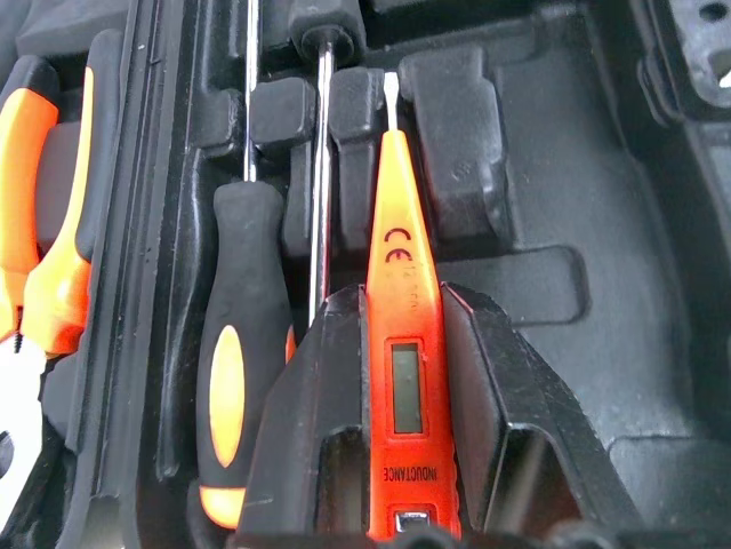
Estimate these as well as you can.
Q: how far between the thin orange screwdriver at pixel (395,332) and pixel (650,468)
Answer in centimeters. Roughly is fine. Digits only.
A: 6
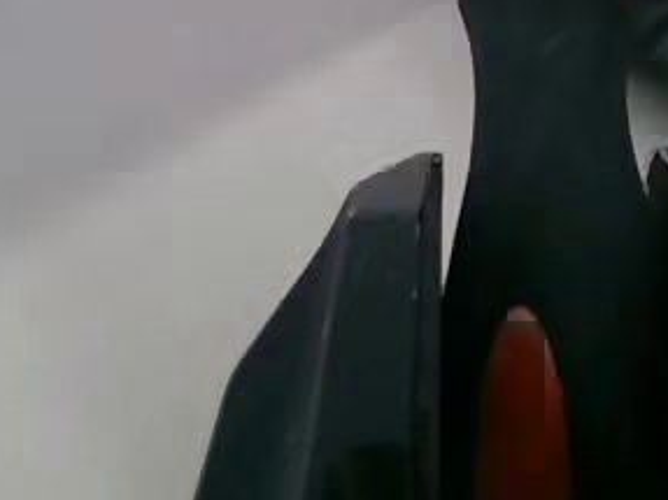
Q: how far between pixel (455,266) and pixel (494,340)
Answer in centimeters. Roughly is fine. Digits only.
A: 1
